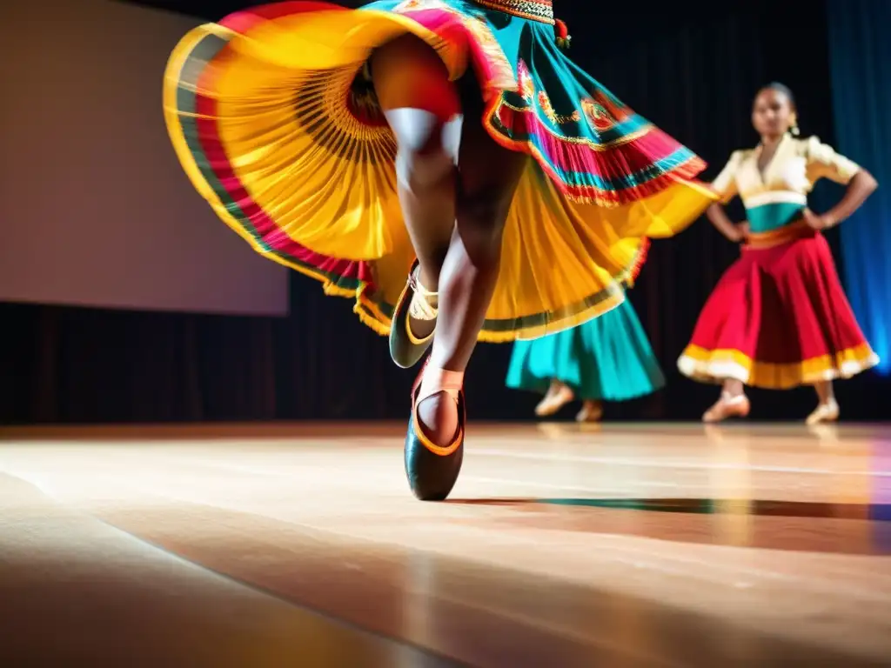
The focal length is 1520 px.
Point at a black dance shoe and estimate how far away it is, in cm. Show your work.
Position in the image: (431, 456)
Edges: (425, 365), (432, 498)
Span in the image = sqrt((432 - 425)^2 + (498 - 365)^2) = 133 px
True span: about 25.4 cm
Distance = focal length * true span / span in the image = 1520 * 25.4 / 133 = 290.3 cm
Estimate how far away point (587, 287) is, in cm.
343.2
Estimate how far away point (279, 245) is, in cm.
340.8
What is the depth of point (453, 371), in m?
2.924
